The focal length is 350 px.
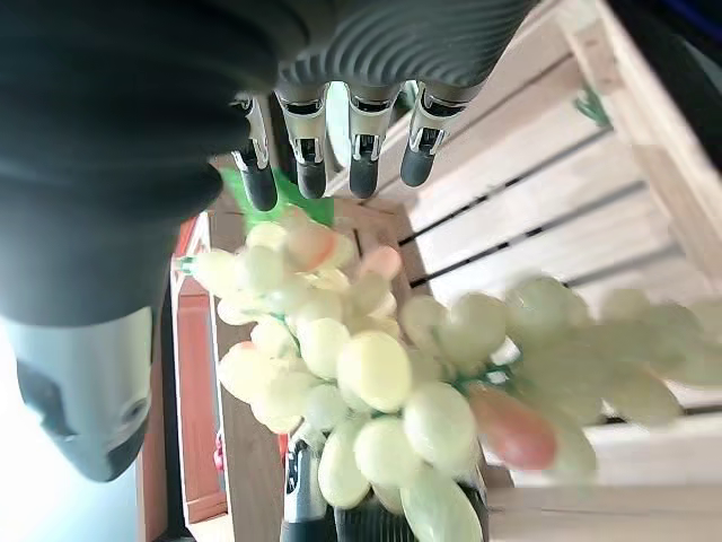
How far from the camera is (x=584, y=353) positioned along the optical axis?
0.385 feet

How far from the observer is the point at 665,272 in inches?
14.44

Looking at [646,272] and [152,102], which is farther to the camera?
[646,272]

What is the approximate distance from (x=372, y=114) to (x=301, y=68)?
60 millimetres

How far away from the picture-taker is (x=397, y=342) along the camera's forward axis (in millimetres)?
119

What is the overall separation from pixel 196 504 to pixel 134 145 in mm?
773

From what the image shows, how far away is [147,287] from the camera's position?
2.60 inches

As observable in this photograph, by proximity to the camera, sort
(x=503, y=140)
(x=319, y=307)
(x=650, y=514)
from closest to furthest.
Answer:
(x=319, y=307)
(x=650, y=514)
(x=503, y=140)

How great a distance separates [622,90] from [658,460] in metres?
0.371

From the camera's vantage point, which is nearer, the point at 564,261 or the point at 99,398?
the point at 99,398

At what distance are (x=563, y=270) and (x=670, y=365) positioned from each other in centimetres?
36.2

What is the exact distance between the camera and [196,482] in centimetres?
68.3

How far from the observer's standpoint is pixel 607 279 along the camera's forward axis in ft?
1.316

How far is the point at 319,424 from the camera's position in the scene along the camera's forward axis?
0.137m

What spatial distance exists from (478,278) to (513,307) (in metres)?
0.407

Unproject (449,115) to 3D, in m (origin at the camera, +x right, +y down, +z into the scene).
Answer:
(0.037, -0.060, 0.125)

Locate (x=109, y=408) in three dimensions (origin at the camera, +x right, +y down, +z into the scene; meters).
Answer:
(-0.048, 0.025, 0.074)

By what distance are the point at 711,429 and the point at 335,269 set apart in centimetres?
41.1

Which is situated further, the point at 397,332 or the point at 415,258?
the point at 415,258

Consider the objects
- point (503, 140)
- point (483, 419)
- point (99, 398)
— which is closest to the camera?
point (99, 398)

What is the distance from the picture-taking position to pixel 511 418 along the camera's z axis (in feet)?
0.379

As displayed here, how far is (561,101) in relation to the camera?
1.376 feet

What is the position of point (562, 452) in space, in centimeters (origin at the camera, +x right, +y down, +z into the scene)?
(6.9, 5.2, 11.3)
